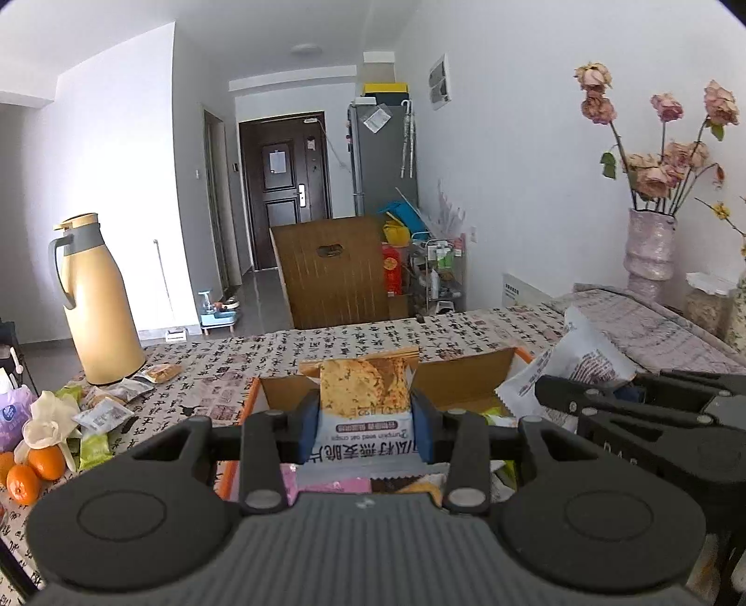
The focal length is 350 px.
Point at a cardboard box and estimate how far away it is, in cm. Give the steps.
Pixel: (330, 264)
Edge pixels: (281, 278), (382, 267)
Span in the image = √((382 - 281)² + (278 - 267)²) = 102 px
Real span ≈ 36.8 cm
Depth = focal length × real span / span in the image = 350 × 36.8 / 102 = 126.3 cm
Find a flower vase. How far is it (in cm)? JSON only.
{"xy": [648, 264], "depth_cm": 57.2}
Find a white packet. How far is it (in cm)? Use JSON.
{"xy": [107, 415], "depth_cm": 37.1}
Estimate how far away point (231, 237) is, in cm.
367.6
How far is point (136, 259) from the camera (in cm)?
238.8
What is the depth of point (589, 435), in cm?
11.6
